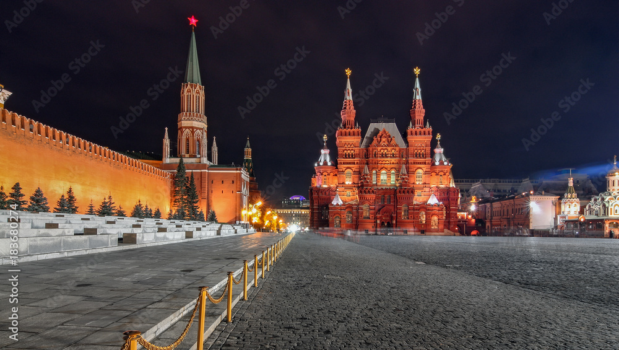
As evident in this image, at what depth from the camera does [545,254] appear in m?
17.9

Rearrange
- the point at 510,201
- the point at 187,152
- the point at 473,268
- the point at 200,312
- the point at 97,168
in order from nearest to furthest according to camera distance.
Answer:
the point at 200,312 → the point at 473,268 → the point at 97,168 → the point at 187,152 → the point at 510,201

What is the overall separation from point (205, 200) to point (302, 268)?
51268 mm

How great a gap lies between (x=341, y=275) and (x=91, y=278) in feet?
18.5

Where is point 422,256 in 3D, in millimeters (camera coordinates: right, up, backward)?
(4868, -3521, -16703)

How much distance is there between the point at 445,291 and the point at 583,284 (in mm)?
3768

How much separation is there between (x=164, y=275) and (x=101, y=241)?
4821 mm

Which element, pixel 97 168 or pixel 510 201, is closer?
pixel 97 168

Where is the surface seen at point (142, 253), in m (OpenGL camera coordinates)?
(-5.04, -2.36, -11.70)

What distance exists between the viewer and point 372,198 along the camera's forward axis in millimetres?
59625

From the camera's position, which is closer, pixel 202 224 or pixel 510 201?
pixel 202 224

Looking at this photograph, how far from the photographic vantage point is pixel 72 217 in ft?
59.5

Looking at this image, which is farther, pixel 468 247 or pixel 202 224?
pixel 202 224

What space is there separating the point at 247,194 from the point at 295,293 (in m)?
64.3

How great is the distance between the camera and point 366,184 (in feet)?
197

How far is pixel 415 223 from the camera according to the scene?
192 ft

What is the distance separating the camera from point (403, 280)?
9.29 meters

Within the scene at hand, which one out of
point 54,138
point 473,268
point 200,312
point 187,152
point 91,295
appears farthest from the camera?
point 187,152

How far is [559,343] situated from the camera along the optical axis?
4555 millimetres

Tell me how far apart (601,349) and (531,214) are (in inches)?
2701

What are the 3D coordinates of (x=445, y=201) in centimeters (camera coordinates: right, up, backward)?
(2167, -413, -6153)

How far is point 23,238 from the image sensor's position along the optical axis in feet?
26.8

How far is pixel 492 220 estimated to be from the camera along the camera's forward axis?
7956 cm
